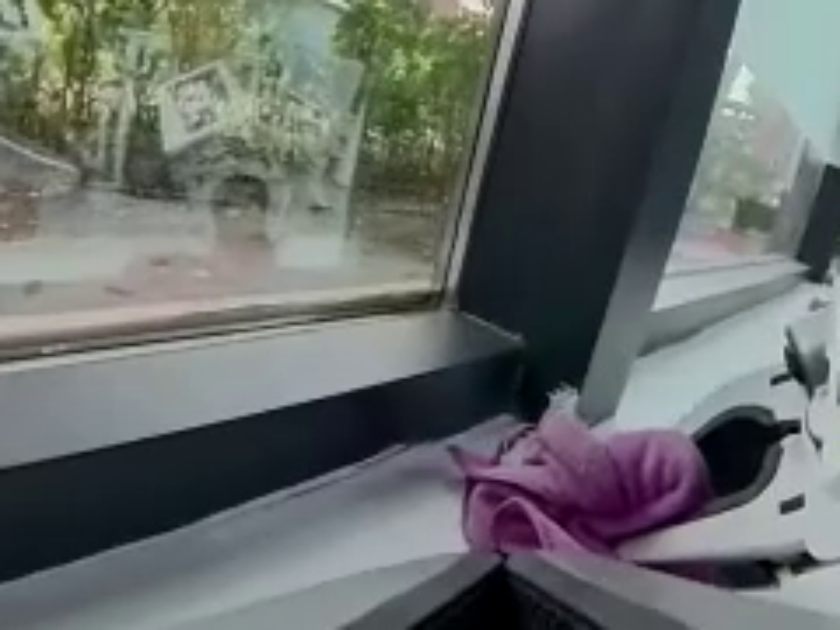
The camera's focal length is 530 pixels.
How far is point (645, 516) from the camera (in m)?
0.208
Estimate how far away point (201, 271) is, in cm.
25.1
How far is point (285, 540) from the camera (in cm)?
20.1
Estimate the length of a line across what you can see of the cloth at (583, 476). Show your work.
True size: about 11.1 cm
Opposite edges: (460, 476), (708, 476)
Apparent size = 708 - 460 = 248 px
